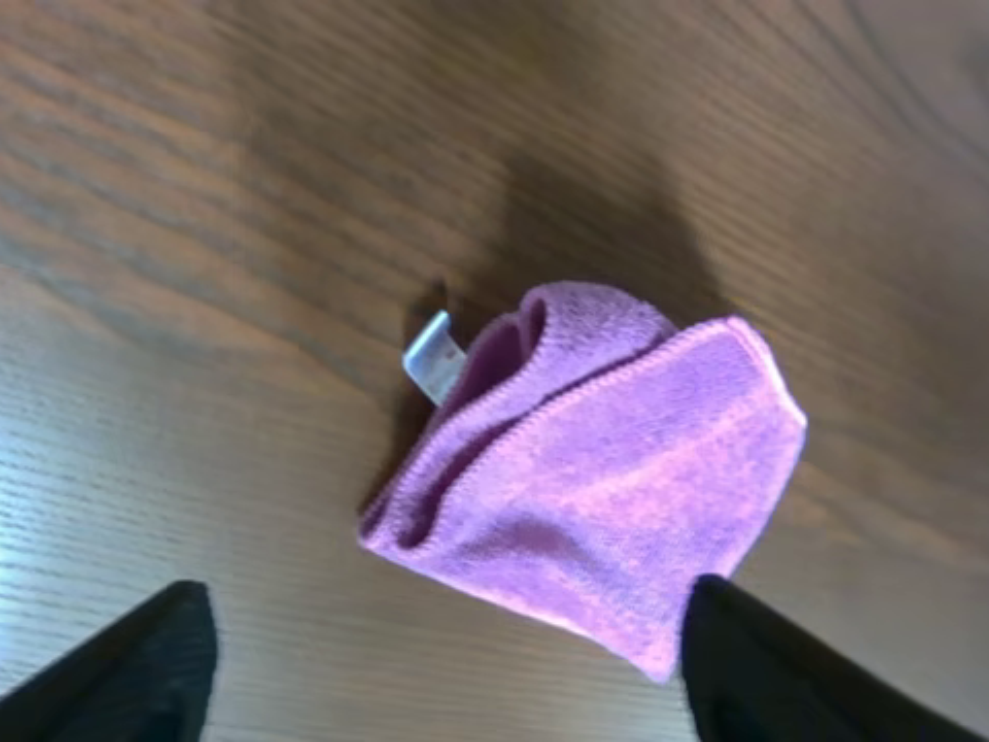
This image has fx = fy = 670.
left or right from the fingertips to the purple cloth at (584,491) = right
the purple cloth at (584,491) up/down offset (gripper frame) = down 7 cm
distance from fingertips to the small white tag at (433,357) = 15 cm
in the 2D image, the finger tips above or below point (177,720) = above
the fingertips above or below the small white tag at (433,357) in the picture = below
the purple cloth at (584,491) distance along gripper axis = 13 cm
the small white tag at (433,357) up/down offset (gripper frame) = down 3 cm
